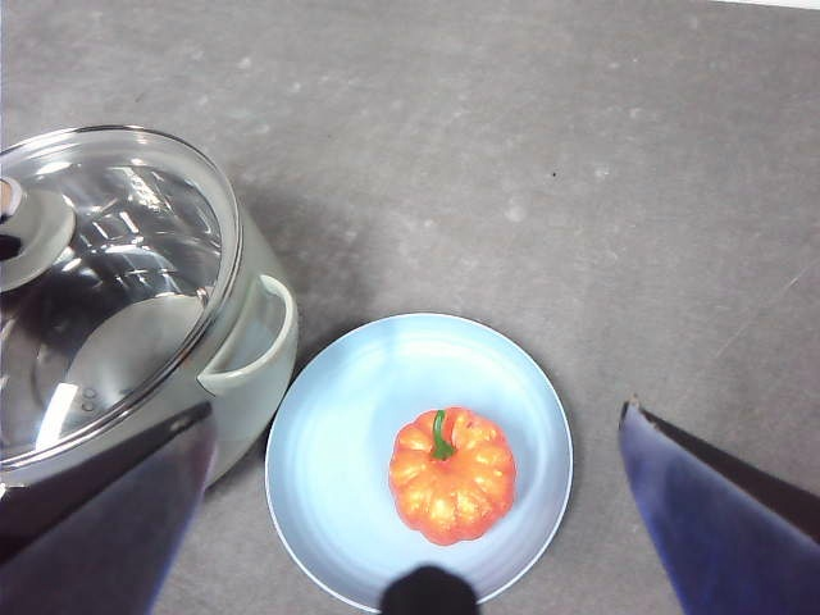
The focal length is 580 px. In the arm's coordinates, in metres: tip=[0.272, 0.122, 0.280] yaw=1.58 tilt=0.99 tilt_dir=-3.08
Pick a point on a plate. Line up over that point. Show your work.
Plate: pixel (333, 436)
Where the gripper would land: (446, 600)
Gap right in the picture ≈ -0.078 m
Gap up in the picture ≈ 0.105 m
Picture right, in the arm's axes = (cos(yaw), sin(yaw)) = (cos(1.58), sin(1.58)) = (-0.009, 1.000)
Picture up, in the arm's axes = (-sin(yaw), cos(yaw)) = (-1.000, -0.009)
Move = gap right × picture right + gap up × picture up = -0.078 × (-0.009, 1.000) + 0.105 × (-1.000, -0.009) = (-0.104, -0.079) m
Target = tip + move = (0.272, 0.122) + (-0.104, -0.079) = (0.168, 0.043) m
Distance to move = √((-0.104)² + (-0.079)²) = 0.131 m
Already lined up (within 0.02 m)? 0.131 ≥ 0.02, so no
